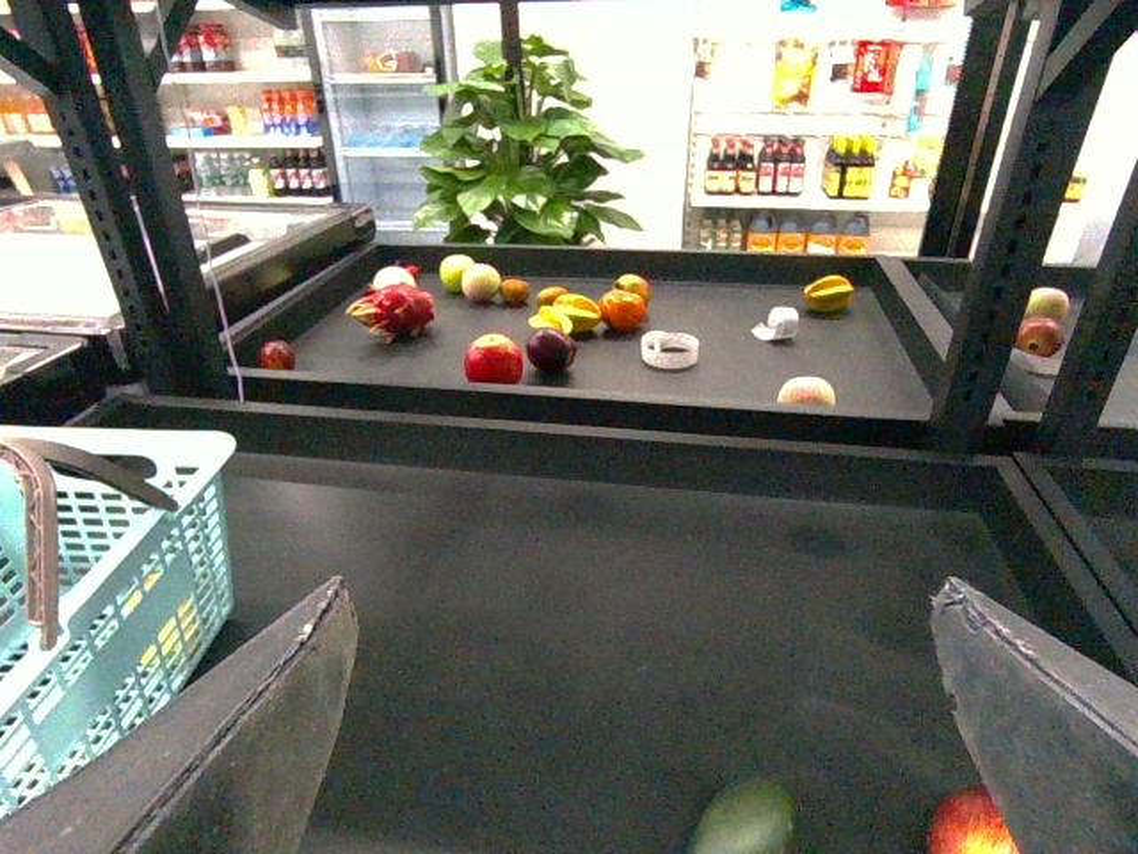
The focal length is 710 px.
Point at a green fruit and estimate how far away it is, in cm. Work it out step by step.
Pixel: (747, 819)
Endpoints: (703, 815), (793, 815)
Size in pixels = 793 − 703 = 90 px
Real size ≈ 6.1 cm
Distance = focal length × real size / size in pixels = 710 × 6.1 / 90 = 48.1 cm
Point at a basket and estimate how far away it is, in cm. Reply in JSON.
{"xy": [105, 588], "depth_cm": 47.9}
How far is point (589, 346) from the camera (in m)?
1.25
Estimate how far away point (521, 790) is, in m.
0.54
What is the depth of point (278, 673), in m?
0.08
